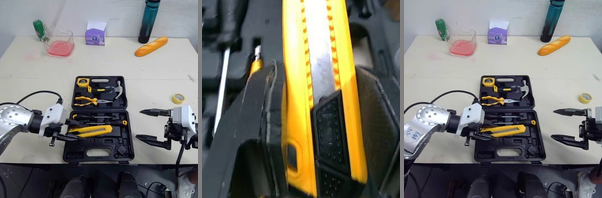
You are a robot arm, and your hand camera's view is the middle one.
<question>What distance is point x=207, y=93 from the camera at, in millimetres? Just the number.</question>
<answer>176</answer>
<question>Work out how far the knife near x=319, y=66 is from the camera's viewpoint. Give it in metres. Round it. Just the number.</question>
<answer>0.09</answer>
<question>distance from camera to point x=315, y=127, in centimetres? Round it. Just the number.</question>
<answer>8</answer>
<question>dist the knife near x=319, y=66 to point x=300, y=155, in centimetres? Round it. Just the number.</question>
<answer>4</answer>
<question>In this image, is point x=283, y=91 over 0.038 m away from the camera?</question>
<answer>Yes.</answer>
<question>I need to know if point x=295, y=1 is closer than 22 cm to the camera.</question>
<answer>Yes.</answer>
